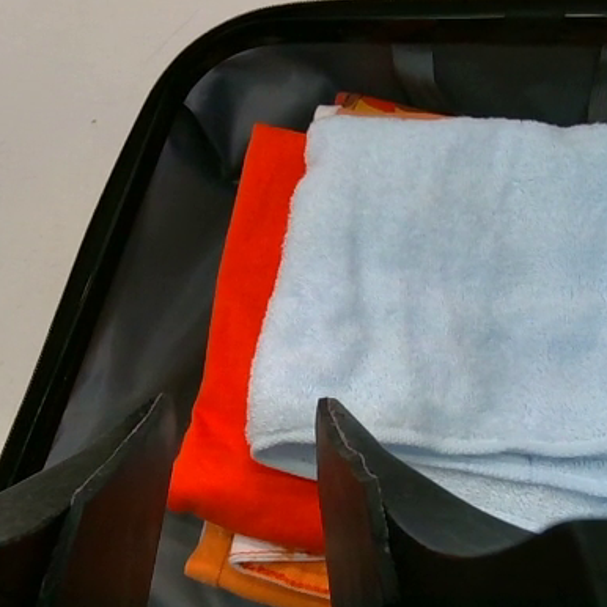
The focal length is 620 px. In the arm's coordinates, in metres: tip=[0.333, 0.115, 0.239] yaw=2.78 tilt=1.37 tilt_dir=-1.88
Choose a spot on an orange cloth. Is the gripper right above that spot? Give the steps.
Orange cloth: at (294, 587)
Where the gripper would land: (350, 554)
Offset right in the picture ≈ -0.014 m
Offset up in the picture ≈ -0.026 m
Picture right, in the arm's axes = (cos(yaw), sin(yaw)) = (cos(2.78), sin(2.78)) = (-0.935, 0.354)
Picture up, in the arm's axes = (-sin(yaw), cos(yaw)) = (-0.354, -0.935)
Move = offset right × picture right + offset up × picture up = -0.014 × (-0.935, 0.354) + (-0.026) × (-0.354, -0.935) = (0.022, 0.019) m
New position = tip + move = (0.333, 0.115) + (0.022, 0.019) = (0.355, 0.134) m
Length of the move = √(0.022² + 0.019²) = 0.029 m
Lined up (within 0.02 m)? 0.029 ≥ 0.02, so no
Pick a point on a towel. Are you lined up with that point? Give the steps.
Towel: at (455, 312)
Where the gripper would land: (350, 554)
Offset right in the picture ≈ 0.061 m
Offset up in the picture ≈ 0.070 m
Picture right, in the arm's axes = (cos(yaw), sin(yaw)) = (cos(2.78), sin(2.78)) = (-0.935, 0.354)
Picture up, in the arm's axes = (-sin(yaw), cos(yaw)) = (-0.354, -0.935)
Move = offset right × picture right + offset up × picture up = 0.061 × (-0.935, 0.354) + 0.070 × (-0.354, -0.935) = (-0.082, -0.044) m
New position = tip + move = (0.333, 0.115) + (-0.082, -0.044) = (0.251, 0.071) m
Length of the move = √((-0.082)² + (-0.044)²) = 0.093 m
Lined up (within 0.02 m)? 0.093 ≥ 0.02, so no
